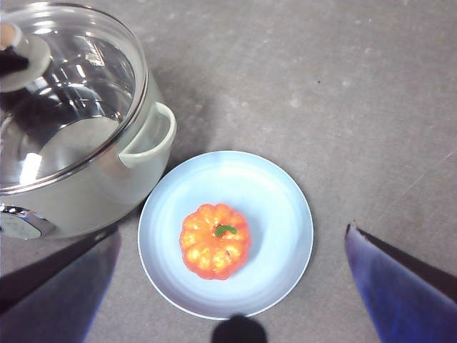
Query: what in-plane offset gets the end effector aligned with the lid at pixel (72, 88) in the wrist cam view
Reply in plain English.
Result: Needs 22.1 centimeters left and 1.6 centimeters up to point at the lid at pixel (72, 88).
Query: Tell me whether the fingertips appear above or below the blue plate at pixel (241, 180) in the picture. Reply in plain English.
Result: The fingertips appear below the blue plate at pixel (241, 180) in the picture.
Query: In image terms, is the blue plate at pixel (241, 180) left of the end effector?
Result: No.
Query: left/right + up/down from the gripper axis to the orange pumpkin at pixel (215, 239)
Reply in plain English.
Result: In gripper coordinates, pointing the fingers straight at the orange pumpkin at pixel (215, 239) calls for a shift of 1.9 centimeters left and 11.4 centimeters down.
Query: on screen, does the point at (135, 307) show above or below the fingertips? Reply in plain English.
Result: The point at (135, 307) appears below the fingertips in the camera image.
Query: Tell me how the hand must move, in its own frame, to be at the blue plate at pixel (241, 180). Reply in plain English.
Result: Measured from the fingertips in the gripper's own frame, the blue plate at pixel (241, 180) lies 1.1 centimeters right, 9.3 centimeters down and 27.5 centimeters forward.
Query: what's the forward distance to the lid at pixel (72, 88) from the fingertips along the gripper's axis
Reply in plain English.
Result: 34.0 centimeters more.
